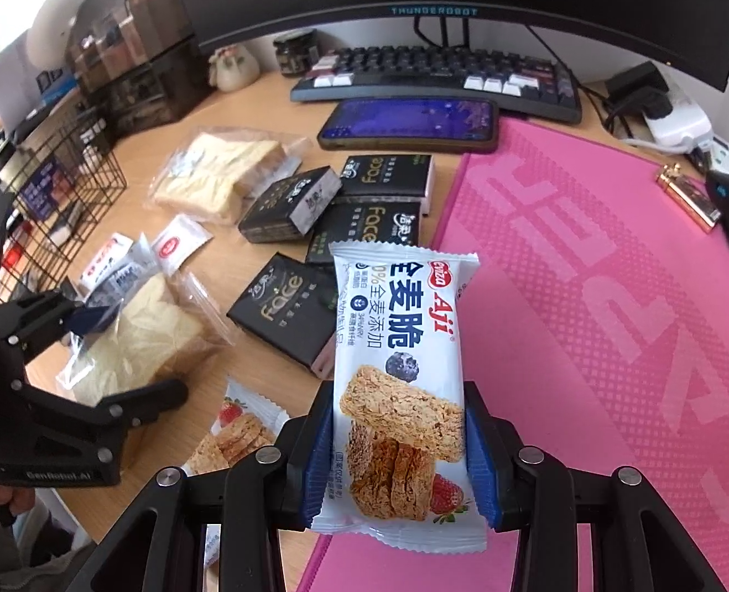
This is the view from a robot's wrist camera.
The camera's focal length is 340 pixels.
(1) How far off is the white Aji cracker packet near (401,373) from whoever took this picture?
[1] 14.8 centimeters
[2] 10.5 centimeters
[3] 20.9 centimeters
[4] 7.4 centimeters
Solution: 2
(2) Am I right that pixel (431,575) is closer to the camera than the pink mat near (644,318), or not?
[1] No
[2] Yes
Solution: 2
(3) What is the depth value of pixel (490,443)?
[1] 14.5 centimeters
[2] 2.3 centimeters
[3] 7.8 centimeters
[4] 4.2 centimeters
Solution: 3
(4) Estimate depth: pixel (437,278).
[1] 17.7 centimeters
[2] 27.0 centimeters
[3] 11.7 centimeters
[4] 7.7 centimeters
Solution: 3
(5) i need the depth for pixel (157,183)
[1] 27.5 centimeters
[2] 38.6 centimeters
[3] 19.6 centimeters
[4] 54.3 centimeters
Solution: 1
(6) Depth estimate for pixel (190,231), please.
[1] 8.9 centimeters
[2] 24.9 centimeters
[3] 5.3 centimeters
[4] 14.9 centimeters
Solution: 2
(7) From the camera, how far is pixel (635,284)?
[1] 15.6 centimeters
[2] 59.7 centimeters
[3] 30.5 centimeters
[4] 117.1 centimeters
Solution: 1
(8) Give the depth of pixel (527,281) relative to the camera.
[1] 17.2 centimeters
[2] 9.1 centimeters
Solution: 1
